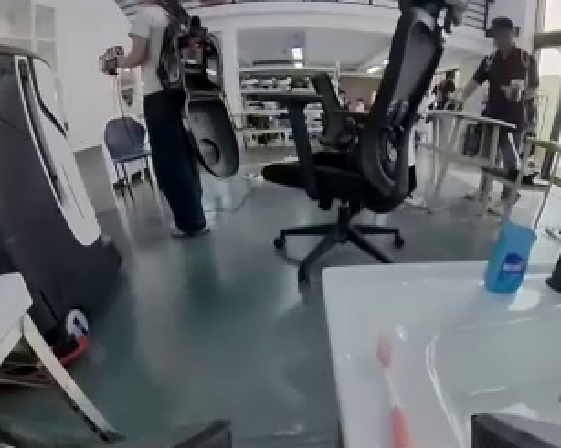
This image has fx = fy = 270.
I want to know how far the counter at (x=357, y=308) is from the camera. Tell me briefly.
=> About 0.28m.
Say how far the counter at (x=357, y=308) is from the surface at (x=466, y=277). Answer in a sentence.
=> I get 0.17m.
Give me the direct distance from the surface at (x=382, y=242) to the surface at (x=523, y=127). Tell me briefly.
=> Approximately 1.52m.
In this picture, how far from the camera is the surface at (x=382, y=242)? Answer in a sentence.
=> It's roughly 1.49m from the lens.
What depth would a depth sensor at the camera report for the surface at (x=212, y=207)? Tell me briefly.
=> Depth: 2.28m.
What's the camera's distance to the surface at (x=523, y=127)? Tell me briefly.
=> Depth: 1.59m.
Is the surface at (x=466, y=277) more distant from the camera than 0.6m? Write 1 for yes and 0 for no.
=> 0
camera to the surface at (x=165, y=255) distance pls
Answer in a sentence.
=> The camera is 1.57m from the surface at (x=165, y=255).
